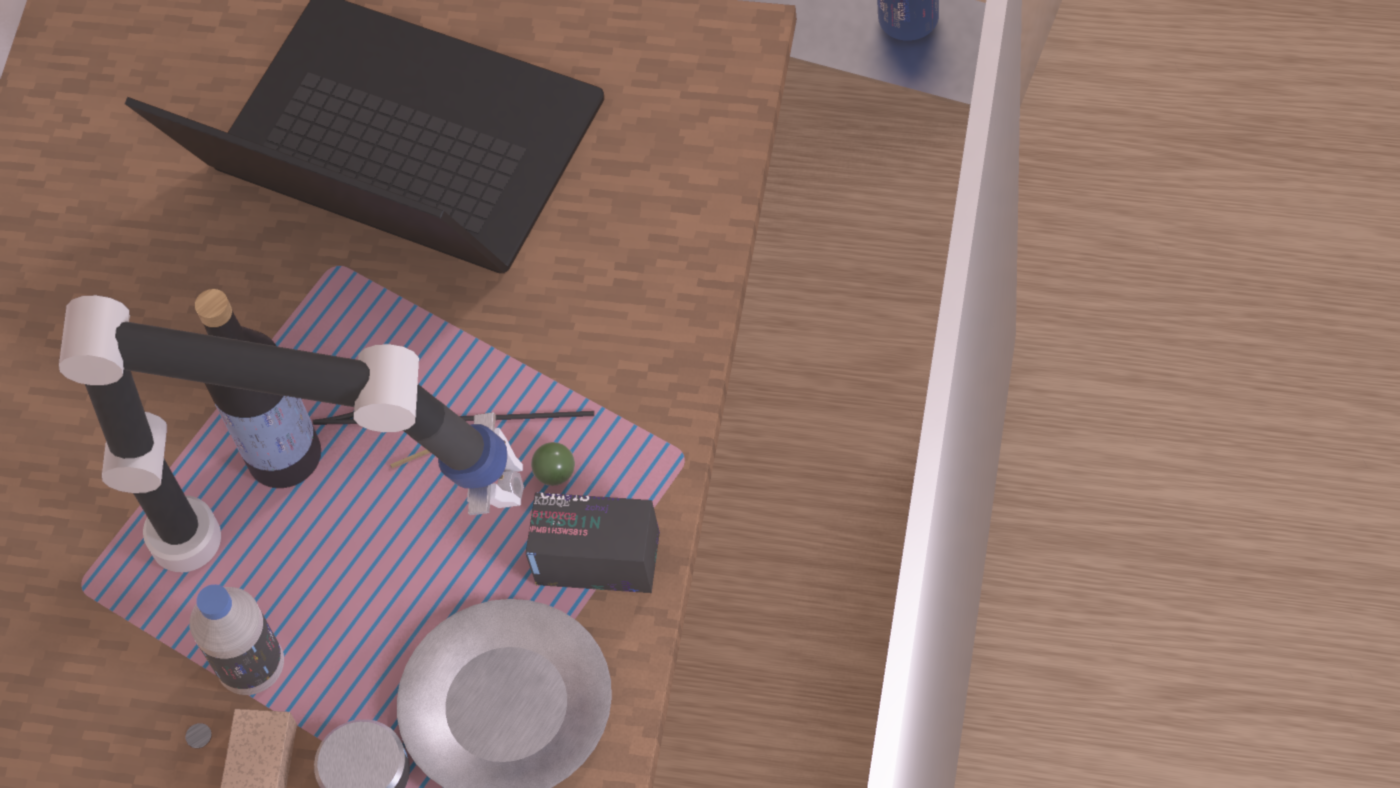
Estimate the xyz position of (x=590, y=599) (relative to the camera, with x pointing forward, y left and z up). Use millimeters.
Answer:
(2718, 105, -197)

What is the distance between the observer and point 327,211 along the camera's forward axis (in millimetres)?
2955

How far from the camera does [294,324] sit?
2.89 m

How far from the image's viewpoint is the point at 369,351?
2.46 metres

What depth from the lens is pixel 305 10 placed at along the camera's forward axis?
3.07 metres

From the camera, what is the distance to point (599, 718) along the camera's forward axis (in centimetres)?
264.1

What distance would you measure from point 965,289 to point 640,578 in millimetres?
413

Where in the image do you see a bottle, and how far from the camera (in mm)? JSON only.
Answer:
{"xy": [260, 418], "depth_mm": 2678}

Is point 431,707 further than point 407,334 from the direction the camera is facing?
No

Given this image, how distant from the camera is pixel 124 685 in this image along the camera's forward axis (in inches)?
107.06

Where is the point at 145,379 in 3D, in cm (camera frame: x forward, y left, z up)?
(287.9, 56.3, 1.5)

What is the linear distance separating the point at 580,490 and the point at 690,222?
32.1 centimetres

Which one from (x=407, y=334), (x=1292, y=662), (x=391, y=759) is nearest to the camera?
(x=391, y=759)

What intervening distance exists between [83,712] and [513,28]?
86.6 cm

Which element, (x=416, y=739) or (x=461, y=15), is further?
(x=461, y=15)

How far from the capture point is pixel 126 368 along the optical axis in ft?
7.97

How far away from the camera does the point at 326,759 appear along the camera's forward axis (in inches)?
103.40

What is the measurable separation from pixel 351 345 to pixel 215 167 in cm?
26.6
